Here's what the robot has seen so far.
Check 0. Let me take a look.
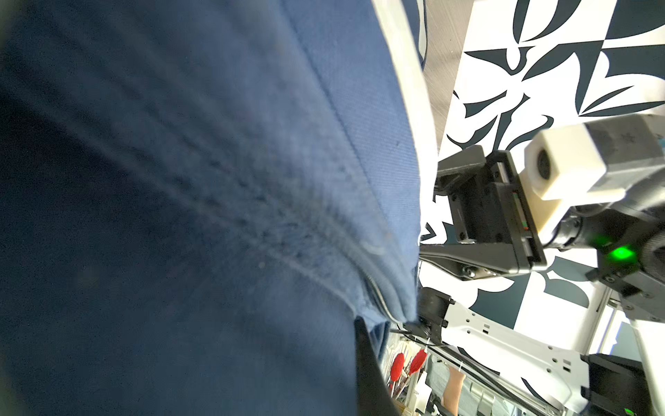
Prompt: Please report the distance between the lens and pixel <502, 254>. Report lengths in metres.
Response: Close to 0.17 m.

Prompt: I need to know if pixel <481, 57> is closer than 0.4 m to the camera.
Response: no

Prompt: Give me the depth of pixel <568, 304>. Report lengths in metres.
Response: I'd say 0.60 m.

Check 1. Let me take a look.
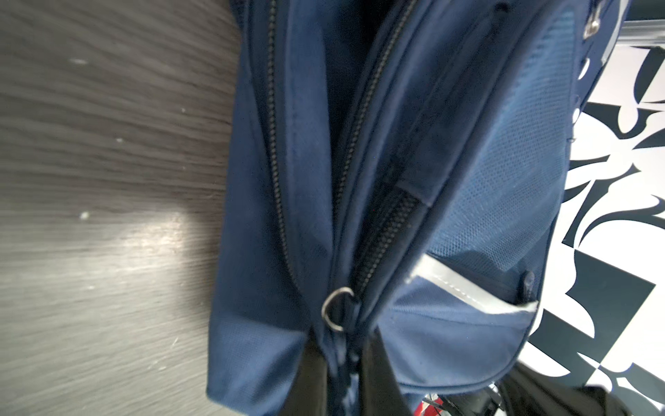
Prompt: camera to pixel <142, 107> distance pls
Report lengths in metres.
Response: About 0.08 m from the camera.

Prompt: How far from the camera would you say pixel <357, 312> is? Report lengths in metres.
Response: 0.08 m.

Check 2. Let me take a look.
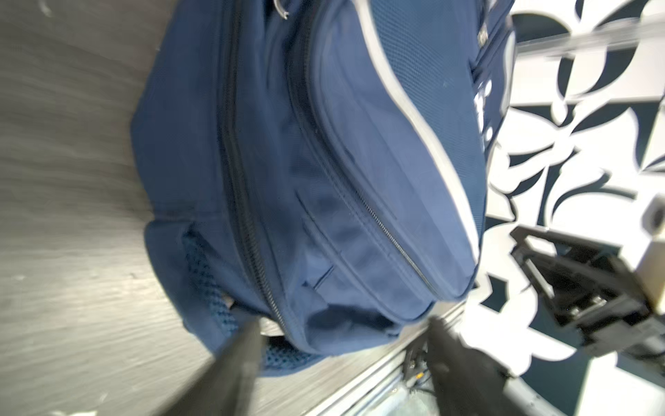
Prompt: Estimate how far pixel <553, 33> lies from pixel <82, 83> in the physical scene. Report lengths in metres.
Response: Straight line: 0.95 m.

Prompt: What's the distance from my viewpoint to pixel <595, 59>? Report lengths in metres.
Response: Around 0.61 m.

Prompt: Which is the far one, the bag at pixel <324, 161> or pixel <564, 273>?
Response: It would be pixel <564, 273>.

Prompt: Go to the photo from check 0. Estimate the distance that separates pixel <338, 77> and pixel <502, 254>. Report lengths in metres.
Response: About 0.17 m apart.

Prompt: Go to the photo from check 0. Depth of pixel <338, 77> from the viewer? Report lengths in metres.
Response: I'd estimate 0.05 m.

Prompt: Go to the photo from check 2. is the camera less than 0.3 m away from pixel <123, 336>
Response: yes

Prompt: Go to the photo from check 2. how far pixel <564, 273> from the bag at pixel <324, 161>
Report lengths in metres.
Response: I get 0.28 m.

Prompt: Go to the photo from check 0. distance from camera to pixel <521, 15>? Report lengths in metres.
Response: Estimated at 0.63 m.

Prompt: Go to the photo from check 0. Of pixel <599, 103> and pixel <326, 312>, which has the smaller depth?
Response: Looks like pixel <326, 312>.

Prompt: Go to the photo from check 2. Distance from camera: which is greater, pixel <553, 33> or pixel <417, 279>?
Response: Pixel <553, 33> is deeper.

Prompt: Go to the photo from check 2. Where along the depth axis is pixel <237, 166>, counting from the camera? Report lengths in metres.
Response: Pixel <237, 166> sits about 0.10 m away.

